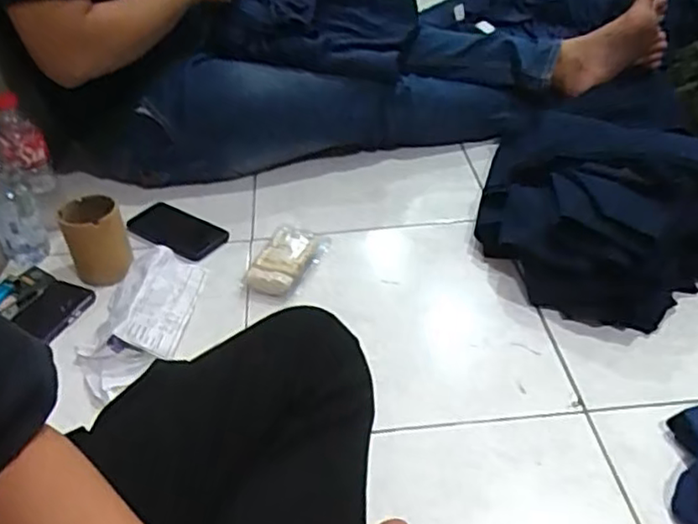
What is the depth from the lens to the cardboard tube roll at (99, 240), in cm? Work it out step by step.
Opposite edges: (81, 197), (113, 285)
Actual size parallel to the image plane ≈ 13.5 cm
Size in the image = √((113 - 81)² + (285 - 197)²) = 94 px
Focal length ≈ 650 px
Distance from the camera = focal length × actual size / size in the image = 650 × 13.5 / 94 = 93.4 cm
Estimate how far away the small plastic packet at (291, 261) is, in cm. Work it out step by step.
Opposite edges: (307, 231), (259, 293)
Actual size parallel to the image plane ≈ 11.6 cm
Size in the image = √((307 - 259)² + (293 - 231)²) = 78 px
Distance from the camera = focal length × actual size / size in the image = 650 × 11.6 / 78 = 96.7 cm
